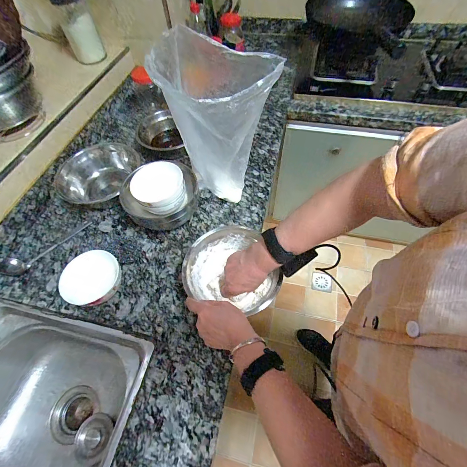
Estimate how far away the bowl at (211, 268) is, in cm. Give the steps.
Edge pixels: (181, 275), (283, 276)
Real size ≈ 21.5 cm
Size in pixels = sqrt((283 - 181)^2 + (276 - 275)^2) = 102 px
Focal length ≈ 250 px
Distance from the camera = focal length * real size / size in pixels = 250 * 21.5 / 102 = 52.7 cm
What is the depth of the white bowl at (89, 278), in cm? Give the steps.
Edge pixels: (59, 278), (121, 278)
Real size ≈ 13.1 cm
Size in pixels = 121 - 59 = 62 px
Distance from the camera = focal length * real size / size in pixels = 250 * 13.1 / 62 = 52.8 cm
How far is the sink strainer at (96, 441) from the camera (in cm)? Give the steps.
Edge pixels: (105, 413), (79, 462)
Real size ≈ 12.3 cm
Size in pixels = sqrt((105 - 79)^2 + (462 - 413)^2) = 55 px
Distance from the camera = focal length * real size / size in pixels = 250 * 12.3 / 55 = 55.9 cm
